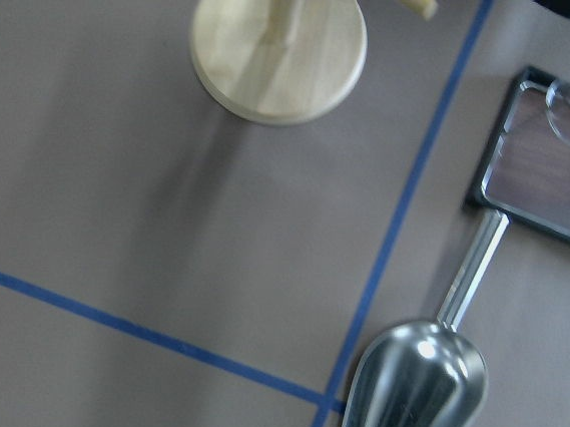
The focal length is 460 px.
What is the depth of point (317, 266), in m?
0.389
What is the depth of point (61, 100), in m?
0.387
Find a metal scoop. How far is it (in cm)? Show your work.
Location: (419, 388)
Edges: (399, 325), (486, 389)
Apparent size = √((486 - 399)² + (389 - 325)²) = 108 px
True size ≈ 8.1 cm
Depth = focal length · true size / apparent size = 460 · 8.1 / 108 = 34.5 cm
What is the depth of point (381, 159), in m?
0.399
